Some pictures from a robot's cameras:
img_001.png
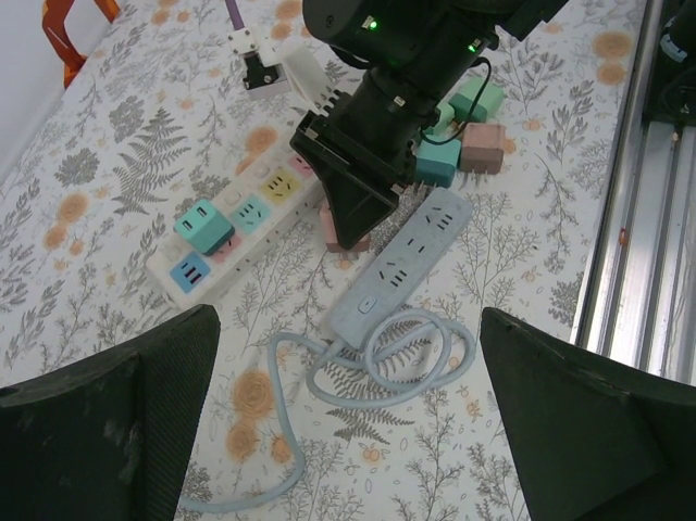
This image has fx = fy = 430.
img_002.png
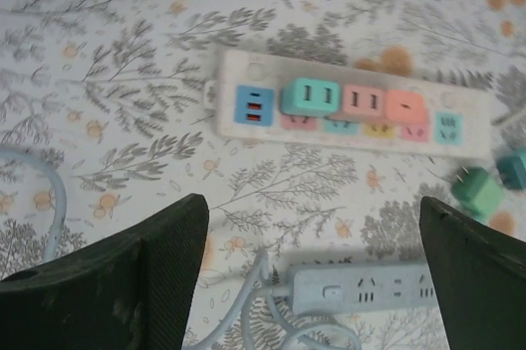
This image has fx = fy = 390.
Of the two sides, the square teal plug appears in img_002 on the right.
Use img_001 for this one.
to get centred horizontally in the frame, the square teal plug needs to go right.
